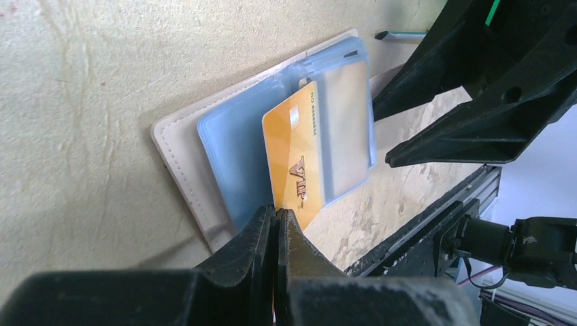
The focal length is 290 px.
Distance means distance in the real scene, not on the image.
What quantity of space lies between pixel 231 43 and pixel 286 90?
0.117ft

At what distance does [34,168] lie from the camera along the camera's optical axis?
0.318ft

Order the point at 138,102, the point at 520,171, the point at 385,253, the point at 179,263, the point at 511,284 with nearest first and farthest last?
1. the point at 138,102
2. the point at 179,263
3. the point at 385,253
4. the point at 520,171
5. the point at 511,284

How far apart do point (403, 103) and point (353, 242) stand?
124 mm

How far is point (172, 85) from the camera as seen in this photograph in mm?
125

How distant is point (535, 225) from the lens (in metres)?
0.390

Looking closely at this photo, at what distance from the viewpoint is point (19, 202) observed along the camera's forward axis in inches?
3.76

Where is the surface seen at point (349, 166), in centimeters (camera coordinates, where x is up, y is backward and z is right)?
(-0.1, -20.5, 3.9)

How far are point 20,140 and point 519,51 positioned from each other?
0.801 feet

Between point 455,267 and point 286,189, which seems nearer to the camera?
point 286,189

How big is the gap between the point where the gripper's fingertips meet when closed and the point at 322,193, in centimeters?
4.5

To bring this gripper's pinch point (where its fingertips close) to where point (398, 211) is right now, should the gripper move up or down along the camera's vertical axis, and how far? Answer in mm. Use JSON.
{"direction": "down", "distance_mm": 25}

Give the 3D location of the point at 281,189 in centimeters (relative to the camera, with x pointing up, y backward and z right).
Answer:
(-1.2, -14.5, -0.6)

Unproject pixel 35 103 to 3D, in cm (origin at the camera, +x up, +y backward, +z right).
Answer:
(2.0, -9.4, -8.4)

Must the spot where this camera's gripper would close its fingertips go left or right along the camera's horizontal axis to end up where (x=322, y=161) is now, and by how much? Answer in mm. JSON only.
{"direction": "right", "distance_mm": 25}

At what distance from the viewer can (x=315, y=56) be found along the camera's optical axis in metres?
0.171

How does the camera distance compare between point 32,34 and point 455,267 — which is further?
point 455,267

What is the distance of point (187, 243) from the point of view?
0.463 feet

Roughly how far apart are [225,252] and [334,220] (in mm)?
153

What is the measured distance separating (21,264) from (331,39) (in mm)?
190

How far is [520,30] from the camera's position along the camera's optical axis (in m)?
0.168

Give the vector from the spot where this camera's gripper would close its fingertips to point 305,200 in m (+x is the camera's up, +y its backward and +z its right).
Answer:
(0.004, -0.018, 0.015)

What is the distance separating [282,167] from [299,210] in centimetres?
3.2

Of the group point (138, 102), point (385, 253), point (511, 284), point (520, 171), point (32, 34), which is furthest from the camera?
point (511, 284)

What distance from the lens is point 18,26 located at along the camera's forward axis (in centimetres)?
8.9

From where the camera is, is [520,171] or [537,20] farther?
[520,171]

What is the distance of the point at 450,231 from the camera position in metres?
0.421
